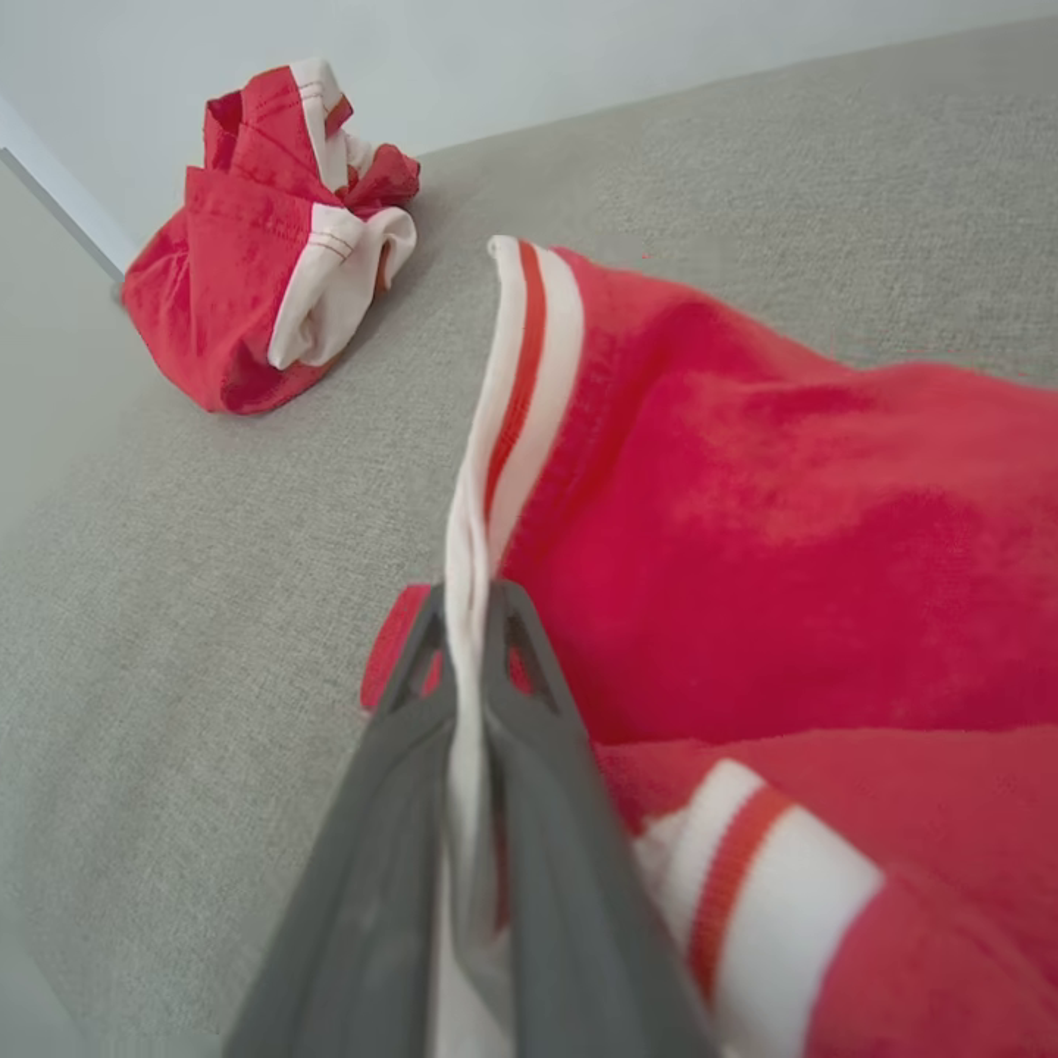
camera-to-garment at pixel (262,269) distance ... 29.2 cm
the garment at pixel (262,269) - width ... 9.0 cm
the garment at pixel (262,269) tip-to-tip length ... 14.4 cm
